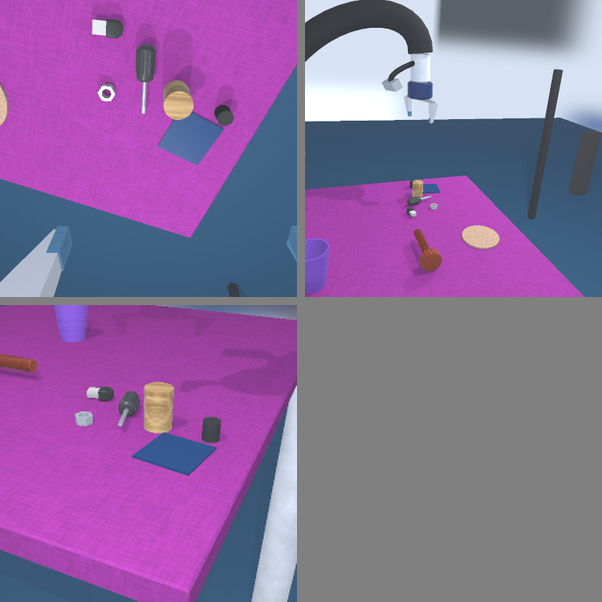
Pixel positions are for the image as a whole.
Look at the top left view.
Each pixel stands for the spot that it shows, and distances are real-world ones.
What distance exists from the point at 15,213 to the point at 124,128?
1539 mm

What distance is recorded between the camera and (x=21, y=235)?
1729 mm

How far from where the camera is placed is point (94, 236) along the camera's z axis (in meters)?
1.706

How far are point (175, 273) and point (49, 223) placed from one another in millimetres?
885

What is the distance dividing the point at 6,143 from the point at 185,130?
0.264 metres

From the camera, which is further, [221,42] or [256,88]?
[256,88]

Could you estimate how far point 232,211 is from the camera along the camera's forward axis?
1573 millimetres

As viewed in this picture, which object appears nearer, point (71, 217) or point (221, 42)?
point (221, 42)

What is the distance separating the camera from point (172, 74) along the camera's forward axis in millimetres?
348

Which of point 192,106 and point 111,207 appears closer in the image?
point 192,106

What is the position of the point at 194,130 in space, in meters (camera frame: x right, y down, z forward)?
(0.063, -0.025, 0.380)

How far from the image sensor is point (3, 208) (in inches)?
64.15

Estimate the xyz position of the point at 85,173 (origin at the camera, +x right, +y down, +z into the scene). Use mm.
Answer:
(-97, 39, 423)

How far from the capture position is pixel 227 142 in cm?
38.9

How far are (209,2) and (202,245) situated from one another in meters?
1.610

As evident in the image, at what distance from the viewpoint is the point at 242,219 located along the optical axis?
5.237 feet

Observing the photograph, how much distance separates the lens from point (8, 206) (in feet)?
5.313
